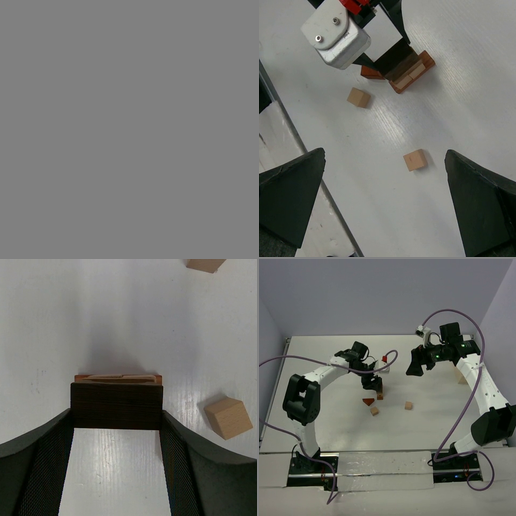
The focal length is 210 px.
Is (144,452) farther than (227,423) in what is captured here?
Yes

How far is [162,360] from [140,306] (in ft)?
0.20

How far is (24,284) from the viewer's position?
216mm

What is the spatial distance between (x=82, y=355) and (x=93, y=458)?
115 millimetres

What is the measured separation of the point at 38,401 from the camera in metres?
0.23

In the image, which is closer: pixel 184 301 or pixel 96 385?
pixel 96 385

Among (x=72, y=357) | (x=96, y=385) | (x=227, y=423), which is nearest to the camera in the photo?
(x=96, y=385)

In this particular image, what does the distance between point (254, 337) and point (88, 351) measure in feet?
0.58

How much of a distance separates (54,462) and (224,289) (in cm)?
22.6

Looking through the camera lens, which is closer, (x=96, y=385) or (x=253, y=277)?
(x=96, y=385)

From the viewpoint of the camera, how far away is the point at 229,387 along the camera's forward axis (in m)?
0.23

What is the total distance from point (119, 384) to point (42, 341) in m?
0.13

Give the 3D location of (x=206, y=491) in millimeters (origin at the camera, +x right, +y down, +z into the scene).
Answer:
(23, 31, 62)

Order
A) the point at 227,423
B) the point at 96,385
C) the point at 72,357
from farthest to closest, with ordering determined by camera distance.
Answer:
the point at 72,357, the point at 227,423, the point at 96,385

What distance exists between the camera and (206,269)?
21.1 cm

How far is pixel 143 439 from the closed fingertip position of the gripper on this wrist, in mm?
96

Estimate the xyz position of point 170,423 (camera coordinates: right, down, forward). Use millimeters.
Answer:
(23, 20, 115)

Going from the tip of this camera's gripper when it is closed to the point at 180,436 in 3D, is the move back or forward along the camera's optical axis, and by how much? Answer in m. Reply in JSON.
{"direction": "back", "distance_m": 0.053}

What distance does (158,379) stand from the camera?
0.21 metres

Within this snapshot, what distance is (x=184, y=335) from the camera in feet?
0.73

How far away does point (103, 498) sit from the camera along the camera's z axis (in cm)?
24.1

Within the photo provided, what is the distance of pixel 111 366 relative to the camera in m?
0.23

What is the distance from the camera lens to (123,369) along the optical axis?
0.23 m

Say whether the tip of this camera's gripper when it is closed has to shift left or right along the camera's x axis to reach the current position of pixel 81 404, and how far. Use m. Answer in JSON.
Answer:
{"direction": "left", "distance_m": 0.022}

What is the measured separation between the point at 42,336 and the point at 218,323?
0.609 feet

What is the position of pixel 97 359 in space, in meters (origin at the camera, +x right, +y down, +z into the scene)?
(-0.034, -0.030, 0.224)

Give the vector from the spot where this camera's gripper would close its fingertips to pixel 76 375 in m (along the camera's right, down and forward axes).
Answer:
(-0.045, -0.030, 0.066)
